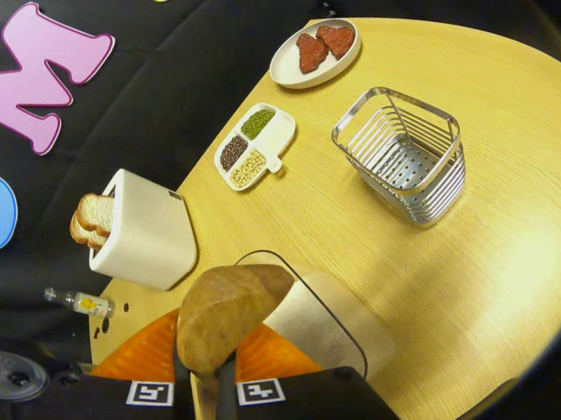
which of the surface at (413,308) and the surface at (117,248) does the camera see from farther away
the surface at (117,248)

how far is the surface at (234,79) from the surface at (245,361) in real life
around 70.5 centimeters

If I'm looking through this camera, how far away is the surface at (234,79)?
around 62.6 centimeters

Next: the surface at (112,100) or the surface at (245,361), which is closer to the camera?
the surface at (245,361)

Depth reading at the surface at (304,2)?
around 60.2 centimeters

Depth estimate for the surface at (333,263), please.
around 29.9 centimeters

What is the direct line distance between the surface at (333,263) and the surface at (304,2)?
around 82.5 centimeters

